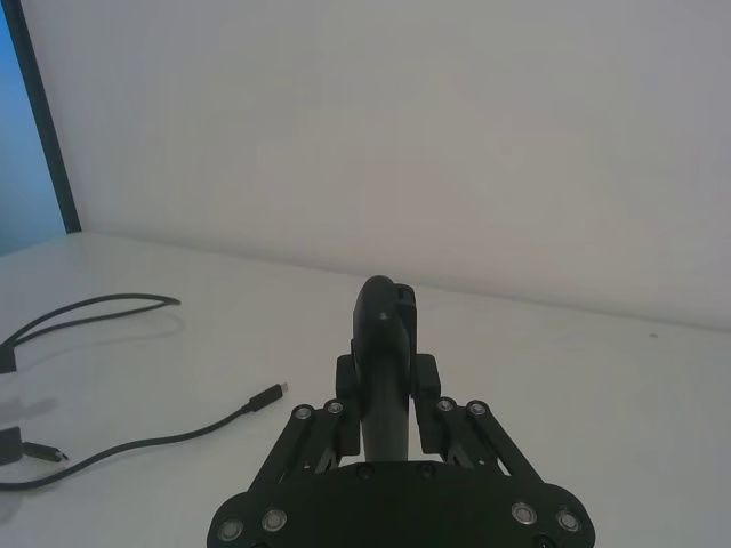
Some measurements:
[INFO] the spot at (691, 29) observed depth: 45 centimetres.
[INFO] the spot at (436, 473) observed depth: 11 centimetres.
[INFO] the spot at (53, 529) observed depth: 29 centimetres.
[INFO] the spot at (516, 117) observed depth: 54 centimetres.
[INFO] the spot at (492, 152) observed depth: 57 centimetres.
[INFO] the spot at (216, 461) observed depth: 34 centimetres.
